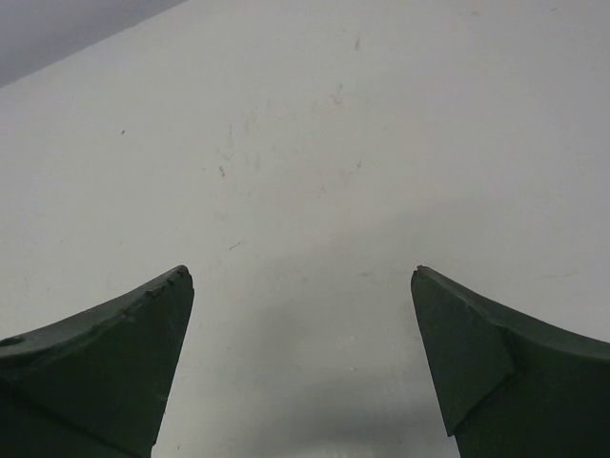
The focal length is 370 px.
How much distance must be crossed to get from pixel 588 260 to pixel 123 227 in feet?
0.98

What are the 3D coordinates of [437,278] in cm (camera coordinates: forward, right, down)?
(12.9, 4.6, 1.6)

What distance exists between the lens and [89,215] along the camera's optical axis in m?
0.31

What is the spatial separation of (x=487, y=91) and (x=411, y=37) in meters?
0.08

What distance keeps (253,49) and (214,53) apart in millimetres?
44

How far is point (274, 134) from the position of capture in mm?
282

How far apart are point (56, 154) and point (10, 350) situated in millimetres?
374

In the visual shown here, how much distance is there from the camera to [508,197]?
200 mm

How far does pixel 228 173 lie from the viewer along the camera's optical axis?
277 millimetres

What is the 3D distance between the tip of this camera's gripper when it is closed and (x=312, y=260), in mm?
71

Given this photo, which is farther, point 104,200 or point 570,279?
point 104,200

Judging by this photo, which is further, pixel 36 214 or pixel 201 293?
pixel 36 214

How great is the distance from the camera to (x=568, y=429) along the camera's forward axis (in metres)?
0.07

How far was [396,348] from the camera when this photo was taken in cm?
18.2

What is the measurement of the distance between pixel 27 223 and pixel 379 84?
32.7cm

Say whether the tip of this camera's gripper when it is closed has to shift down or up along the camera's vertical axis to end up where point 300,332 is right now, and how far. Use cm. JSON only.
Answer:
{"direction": "down", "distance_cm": 3.7}

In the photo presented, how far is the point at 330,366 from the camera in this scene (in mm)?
188

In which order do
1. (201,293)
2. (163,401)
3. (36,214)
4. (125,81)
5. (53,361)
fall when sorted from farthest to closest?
1. (125,81)
2. (36,214)
3. (201,293)
4. (163,401)
5. (53,361)

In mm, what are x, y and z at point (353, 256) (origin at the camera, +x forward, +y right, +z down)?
(213, 27, 14)

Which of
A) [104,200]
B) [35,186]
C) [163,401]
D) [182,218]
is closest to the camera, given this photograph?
[163,401]

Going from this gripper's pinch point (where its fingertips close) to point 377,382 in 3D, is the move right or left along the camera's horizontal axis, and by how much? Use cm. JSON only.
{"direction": "right", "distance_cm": 3.6}

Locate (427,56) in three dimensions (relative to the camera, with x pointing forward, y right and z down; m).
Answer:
(0.270, 0.089, -0.128)

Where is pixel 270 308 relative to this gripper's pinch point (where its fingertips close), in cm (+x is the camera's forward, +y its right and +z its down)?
(6.5, -1.9, 2.7)

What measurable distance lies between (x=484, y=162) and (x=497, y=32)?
114 millimetres

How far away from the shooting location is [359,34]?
12.06 inches

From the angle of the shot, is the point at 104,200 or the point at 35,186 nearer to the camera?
the point at 104,200

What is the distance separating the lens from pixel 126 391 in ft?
0.31
